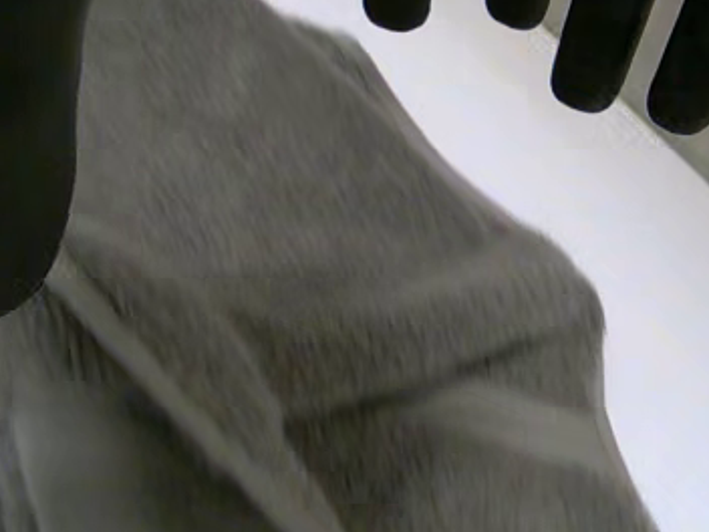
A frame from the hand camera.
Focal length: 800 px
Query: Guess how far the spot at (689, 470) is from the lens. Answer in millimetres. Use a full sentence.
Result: From the viewpoint of this photo, the spot at (689, 470) is 362 millimetres away.
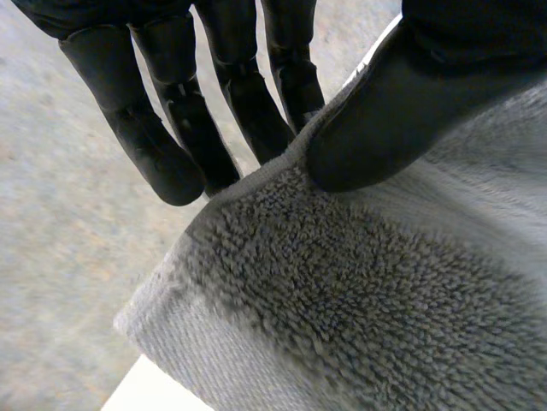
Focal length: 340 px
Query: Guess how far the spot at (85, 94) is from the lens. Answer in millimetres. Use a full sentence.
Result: From the viewpoint of this photo, the spot at (85, 94) is 591 millimetres away.
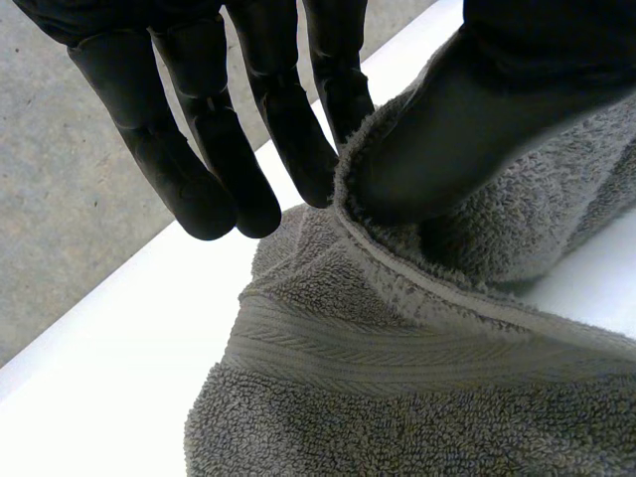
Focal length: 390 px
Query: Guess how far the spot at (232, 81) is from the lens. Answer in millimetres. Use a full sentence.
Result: From the viewpoint of this photo, the spot at (232, 81) is 692 millimetres away.
